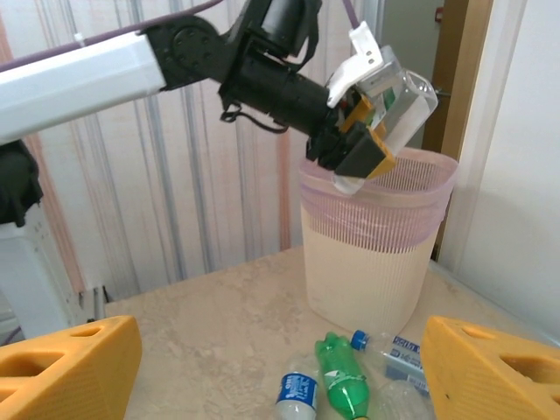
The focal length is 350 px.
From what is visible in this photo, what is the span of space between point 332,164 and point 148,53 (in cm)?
21.6

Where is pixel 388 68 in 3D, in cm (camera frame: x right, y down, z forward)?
(10.9, -13.7, 33.7)

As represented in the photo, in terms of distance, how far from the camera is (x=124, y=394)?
0.09 meters

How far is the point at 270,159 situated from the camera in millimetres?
875

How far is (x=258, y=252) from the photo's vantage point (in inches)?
37.93

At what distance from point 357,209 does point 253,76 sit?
0.831 ft

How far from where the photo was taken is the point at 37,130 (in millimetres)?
329

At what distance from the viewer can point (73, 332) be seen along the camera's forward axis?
8.2 cm

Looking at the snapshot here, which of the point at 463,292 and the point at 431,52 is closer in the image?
the point at 463,292

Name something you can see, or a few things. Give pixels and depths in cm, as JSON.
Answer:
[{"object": "held bottle", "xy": [402, 98], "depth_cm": 36.1}]

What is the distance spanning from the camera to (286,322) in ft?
2.23

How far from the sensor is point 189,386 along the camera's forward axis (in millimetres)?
556

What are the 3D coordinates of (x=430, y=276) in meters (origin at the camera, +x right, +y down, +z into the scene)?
(0.356, 0.158, 0.797)

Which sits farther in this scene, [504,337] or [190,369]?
[190,369]

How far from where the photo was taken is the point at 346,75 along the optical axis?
35.5 centimetres

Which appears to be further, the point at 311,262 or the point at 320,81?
the point at 320,81

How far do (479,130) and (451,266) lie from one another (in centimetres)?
35.2

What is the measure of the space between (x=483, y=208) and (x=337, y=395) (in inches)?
21.77
